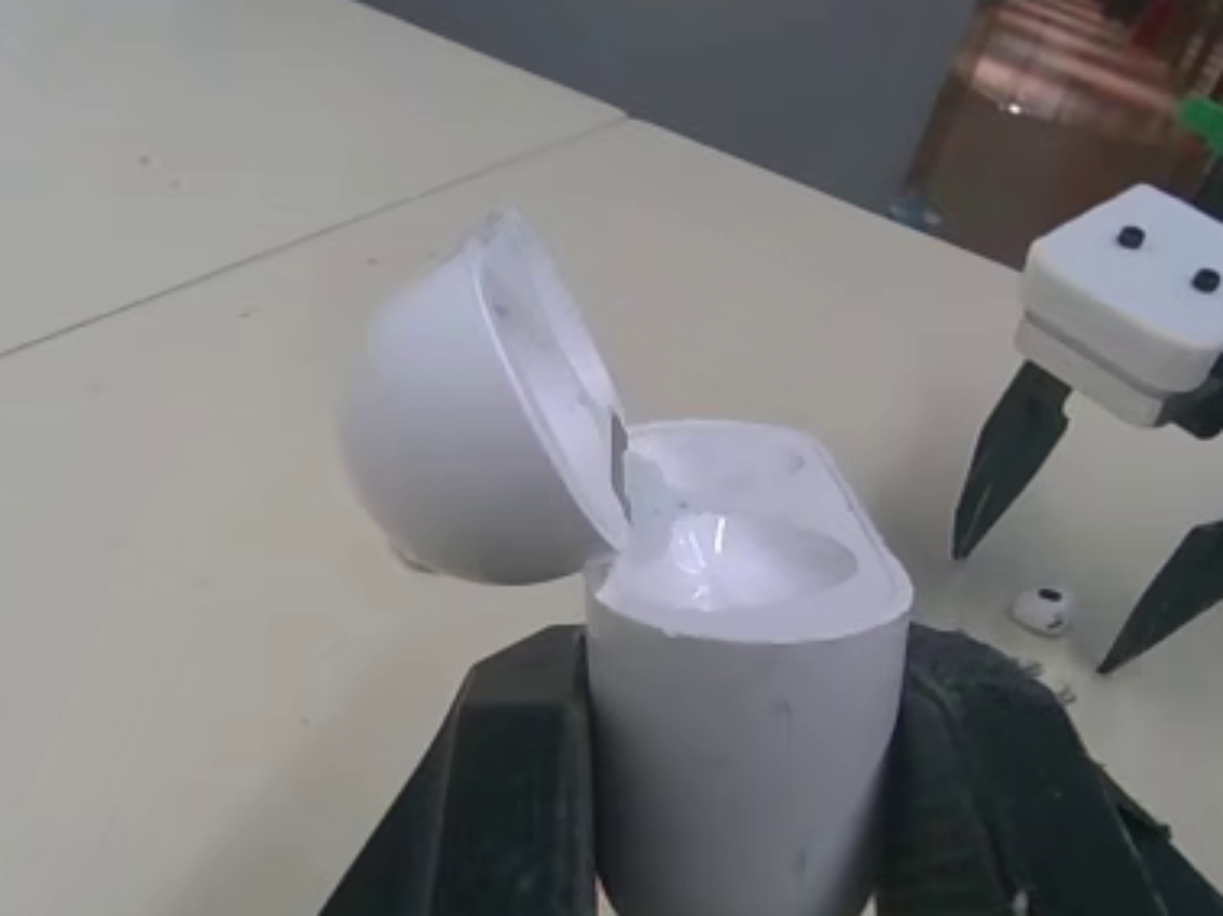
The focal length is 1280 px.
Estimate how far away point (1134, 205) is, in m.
0.28
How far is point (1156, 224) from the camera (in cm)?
27.4
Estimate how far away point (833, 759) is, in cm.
7.7
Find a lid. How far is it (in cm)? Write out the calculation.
Location: (483, 415)
Endpoints: (410, 287), (555, 576)
Apparent size = √((555 - 410)² + (576 - 287)²) = 323 px
Physical size ≈ 2.0 cm
Distance from the camera = focal length × physical size / apparent size = 1280 × 2.0 / 323 = 7.9 cm
